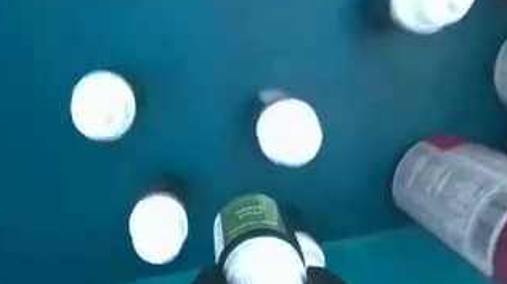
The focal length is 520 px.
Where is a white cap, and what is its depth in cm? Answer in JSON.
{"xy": [101, 95], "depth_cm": 14.5}
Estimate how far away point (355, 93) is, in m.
0.186
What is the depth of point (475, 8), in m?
0.179
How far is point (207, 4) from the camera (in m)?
0.175
